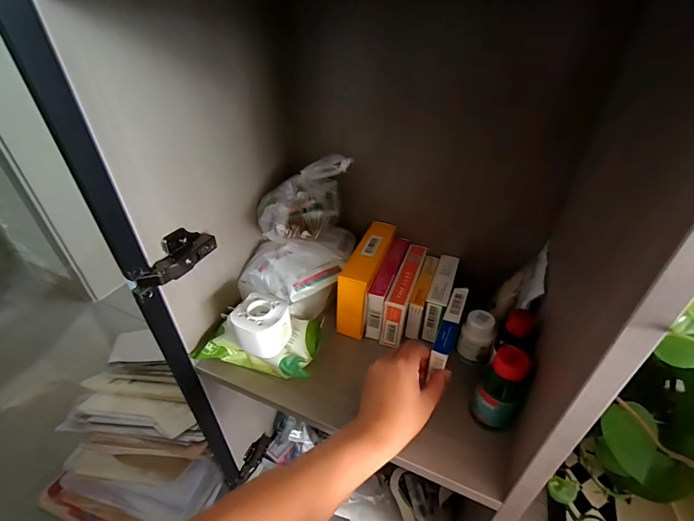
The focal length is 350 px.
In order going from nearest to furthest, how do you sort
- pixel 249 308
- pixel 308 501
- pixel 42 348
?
1. pixel 308 501
2. pixel 249 308
3. pixel 42 348

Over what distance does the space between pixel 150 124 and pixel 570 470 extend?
56.5 centimetres

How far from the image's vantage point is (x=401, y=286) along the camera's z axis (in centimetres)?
44.0

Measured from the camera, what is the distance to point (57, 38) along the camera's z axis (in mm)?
230

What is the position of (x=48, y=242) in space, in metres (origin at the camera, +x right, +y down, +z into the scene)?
(-0.871, -0.052, 1.014)

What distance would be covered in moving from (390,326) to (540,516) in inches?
9.79

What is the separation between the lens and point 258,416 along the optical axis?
2.143 feet

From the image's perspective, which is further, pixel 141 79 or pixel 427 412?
pixel 427 412

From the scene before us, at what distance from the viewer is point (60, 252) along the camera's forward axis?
1.046 metres

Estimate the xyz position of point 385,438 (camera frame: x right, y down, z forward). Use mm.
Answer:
(34, 159, 311)

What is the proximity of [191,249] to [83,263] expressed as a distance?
102.4 centimetres

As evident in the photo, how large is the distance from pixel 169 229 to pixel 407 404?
0.949 feet

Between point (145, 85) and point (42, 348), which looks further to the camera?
point (42, 348)

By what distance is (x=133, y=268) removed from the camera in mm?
324

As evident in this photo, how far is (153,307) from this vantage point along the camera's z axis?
35.4 centimetres

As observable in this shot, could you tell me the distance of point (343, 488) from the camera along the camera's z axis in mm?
292

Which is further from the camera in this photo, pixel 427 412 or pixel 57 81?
pixel 427 412

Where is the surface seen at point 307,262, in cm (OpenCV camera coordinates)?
(-5.2, 0.2, 45.3)

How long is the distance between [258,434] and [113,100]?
1.953 ft

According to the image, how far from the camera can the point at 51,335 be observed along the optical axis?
0.479m

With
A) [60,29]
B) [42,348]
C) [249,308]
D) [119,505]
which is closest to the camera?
[60,29]

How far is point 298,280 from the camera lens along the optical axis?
0.442 m

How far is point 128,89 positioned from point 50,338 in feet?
1.289
